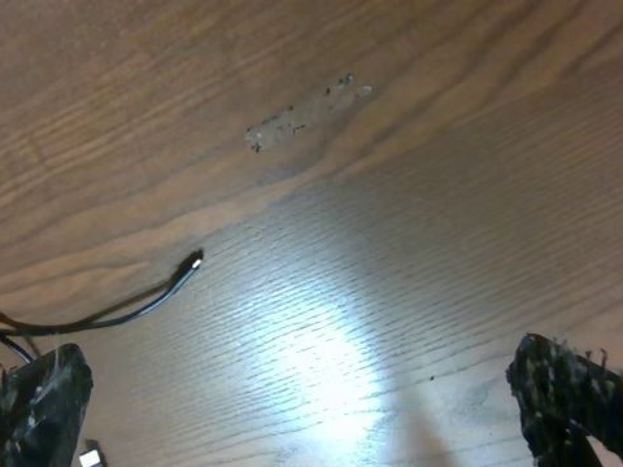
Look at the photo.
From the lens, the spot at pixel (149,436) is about 33 cm away.
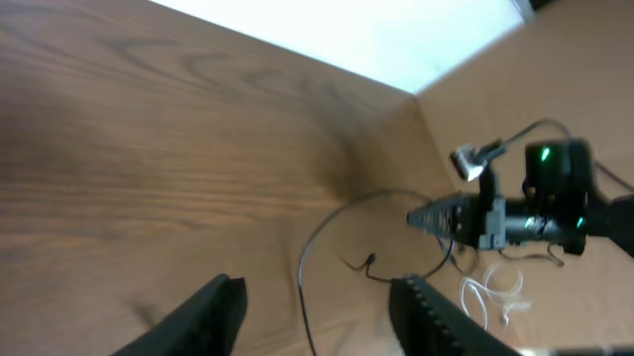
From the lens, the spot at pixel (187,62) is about 47 cm away.
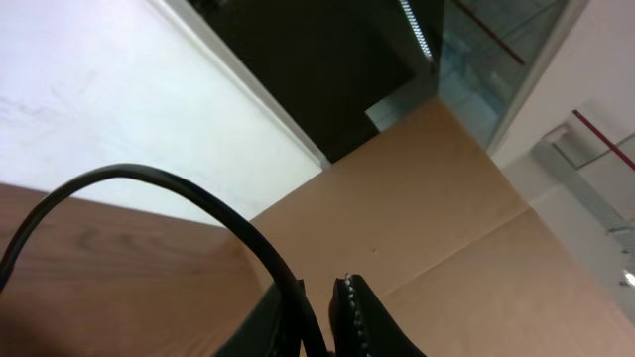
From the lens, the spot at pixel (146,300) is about 58 cm away.
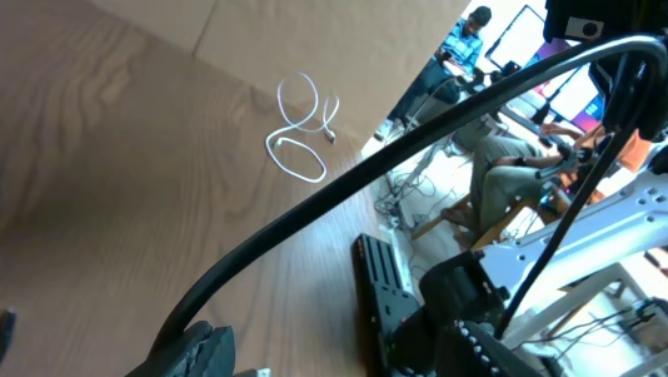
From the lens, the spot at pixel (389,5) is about 77 cm away.
